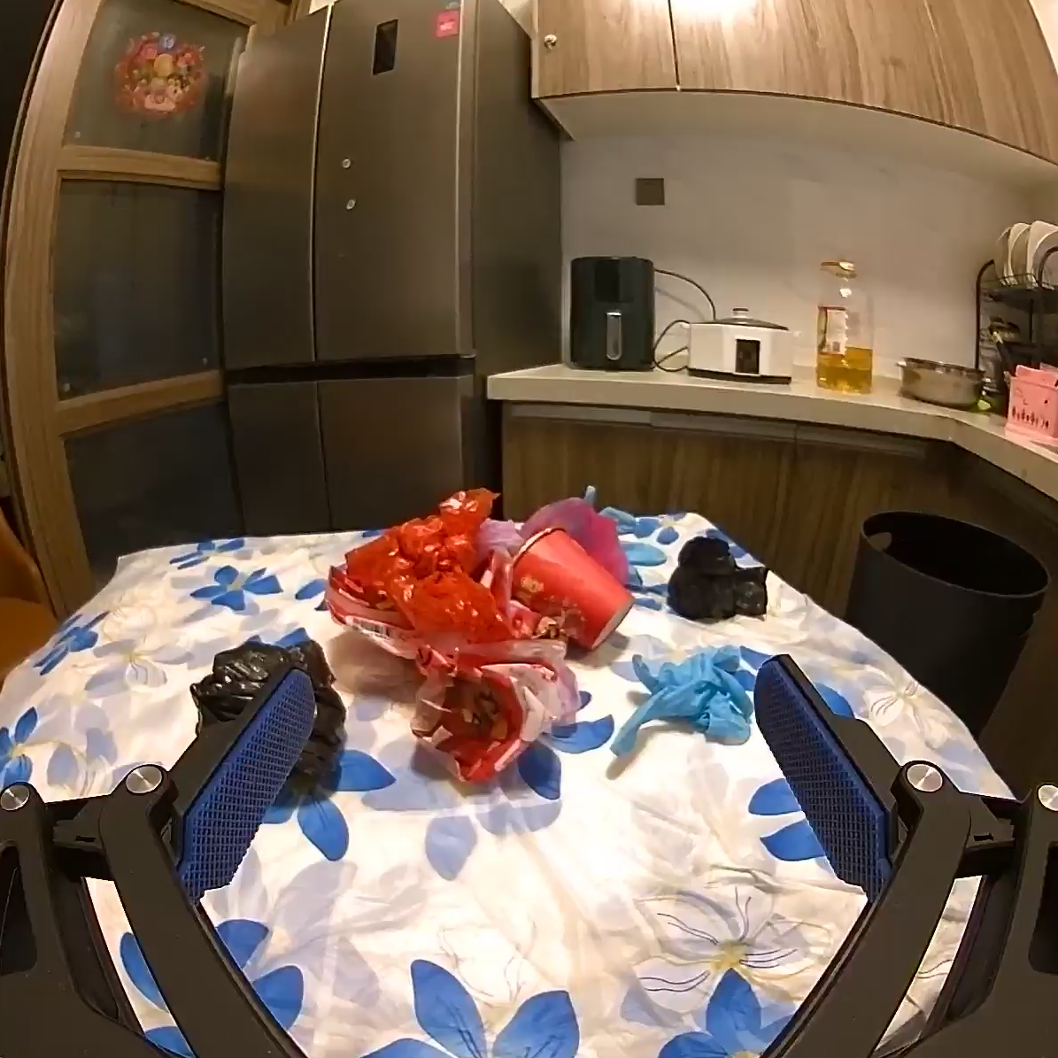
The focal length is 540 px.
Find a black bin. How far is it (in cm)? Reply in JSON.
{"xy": [946, 595], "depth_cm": 34.4}
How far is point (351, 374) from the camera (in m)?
1.06
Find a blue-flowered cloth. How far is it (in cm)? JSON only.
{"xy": [601, 927], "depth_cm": 19.8}
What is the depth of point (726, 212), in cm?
129.9
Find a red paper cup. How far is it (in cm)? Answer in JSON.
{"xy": [557, 579], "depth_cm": 38.6}
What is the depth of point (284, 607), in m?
0.45
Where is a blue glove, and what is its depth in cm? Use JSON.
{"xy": [695, 691], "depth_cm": 31.7}
